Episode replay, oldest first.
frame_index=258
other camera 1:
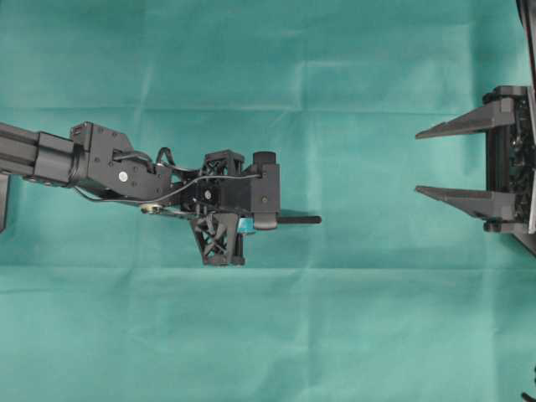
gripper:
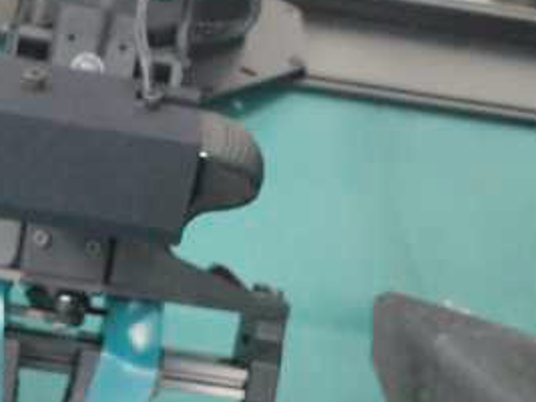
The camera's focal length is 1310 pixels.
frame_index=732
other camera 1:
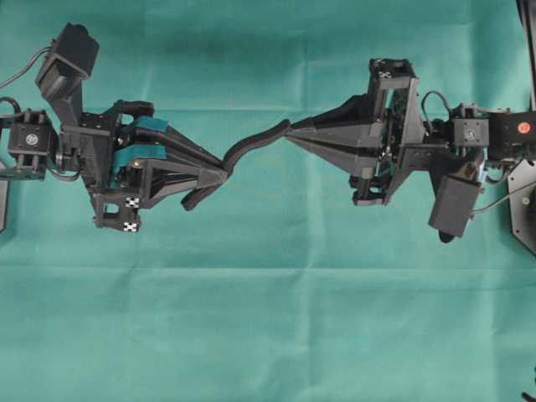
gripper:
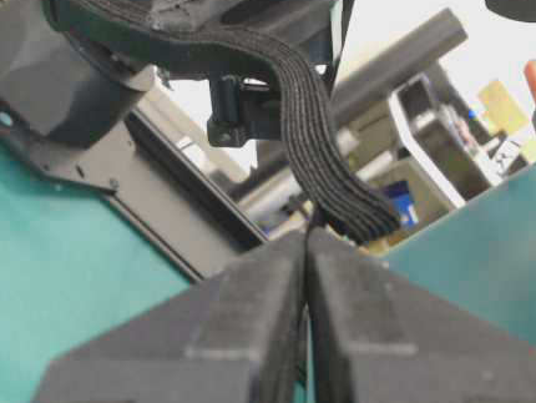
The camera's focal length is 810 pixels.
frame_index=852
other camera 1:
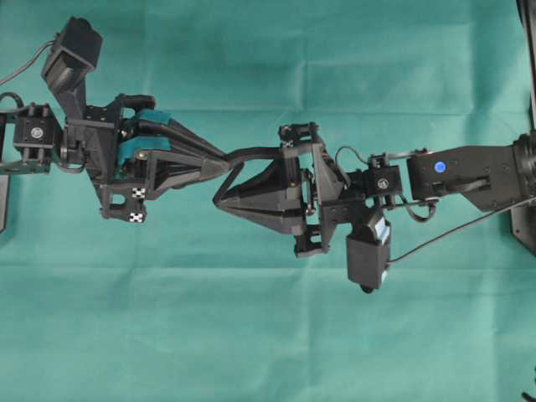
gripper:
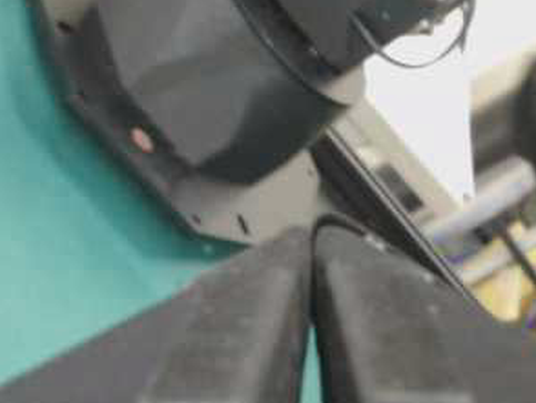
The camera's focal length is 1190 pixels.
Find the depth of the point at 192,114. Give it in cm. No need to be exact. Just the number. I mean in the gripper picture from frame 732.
121

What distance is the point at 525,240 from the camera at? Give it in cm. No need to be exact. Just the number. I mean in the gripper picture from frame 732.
77

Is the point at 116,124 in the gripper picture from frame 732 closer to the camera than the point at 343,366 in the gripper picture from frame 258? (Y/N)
N

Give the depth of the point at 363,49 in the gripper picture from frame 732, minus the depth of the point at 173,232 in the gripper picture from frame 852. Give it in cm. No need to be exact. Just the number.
305

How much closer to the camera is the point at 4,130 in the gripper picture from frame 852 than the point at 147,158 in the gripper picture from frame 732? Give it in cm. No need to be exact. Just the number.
32

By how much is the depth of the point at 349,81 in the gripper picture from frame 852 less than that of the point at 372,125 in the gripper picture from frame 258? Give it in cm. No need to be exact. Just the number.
18

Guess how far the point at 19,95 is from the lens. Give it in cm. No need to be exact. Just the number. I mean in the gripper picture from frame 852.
54

